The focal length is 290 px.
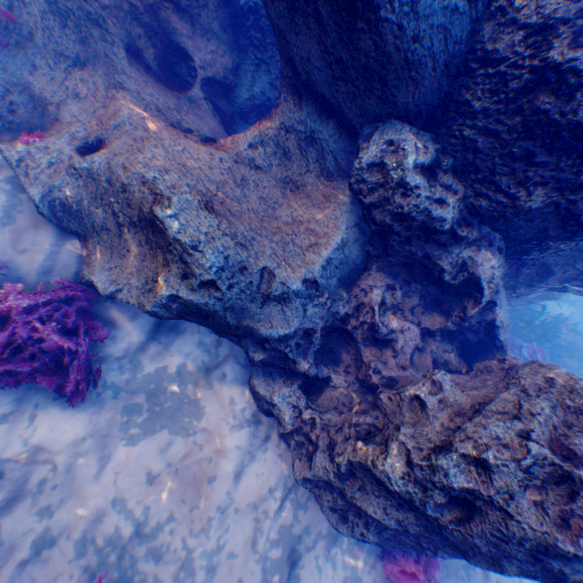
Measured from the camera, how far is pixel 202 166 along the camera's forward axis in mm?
3943

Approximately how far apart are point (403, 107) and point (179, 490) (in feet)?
18.5

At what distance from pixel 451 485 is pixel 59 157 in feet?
19.8

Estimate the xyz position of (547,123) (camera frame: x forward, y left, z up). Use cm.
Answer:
(275, -242, 159)

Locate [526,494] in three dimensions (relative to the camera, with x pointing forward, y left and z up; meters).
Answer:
(2.43, -1.96, -1.69)

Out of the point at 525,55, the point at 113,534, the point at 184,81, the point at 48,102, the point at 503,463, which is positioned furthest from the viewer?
the point at 184,81

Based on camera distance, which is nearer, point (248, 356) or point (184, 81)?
point (248, 356)

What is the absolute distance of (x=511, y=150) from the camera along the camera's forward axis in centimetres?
309

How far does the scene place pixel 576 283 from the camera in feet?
17.1

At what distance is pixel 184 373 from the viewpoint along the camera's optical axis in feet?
14.9

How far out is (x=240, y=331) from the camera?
3924 millimetres

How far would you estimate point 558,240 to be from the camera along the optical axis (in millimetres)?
3551

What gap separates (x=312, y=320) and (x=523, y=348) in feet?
24.6

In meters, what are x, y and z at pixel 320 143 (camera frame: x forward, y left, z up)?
(4.15, -0.41, 2.11)

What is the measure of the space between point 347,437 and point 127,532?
295cm

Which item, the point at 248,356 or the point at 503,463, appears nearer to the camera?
the point at 503,463

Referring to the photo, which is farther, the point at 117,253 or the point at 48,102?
the point at 48,102

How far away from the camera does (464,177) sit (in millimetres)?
3582

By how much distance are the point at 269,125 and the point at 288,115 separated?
0.33m

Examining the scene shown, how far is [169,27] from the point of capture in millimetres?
4555

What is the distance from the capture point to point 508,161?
3.14 m

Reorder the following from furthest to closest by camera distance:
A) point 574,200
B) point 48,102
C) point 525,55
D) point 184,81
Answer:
point 184,81
point 48,102
point 574,200
point 525,55

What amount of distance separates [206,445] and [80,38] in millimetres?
6150
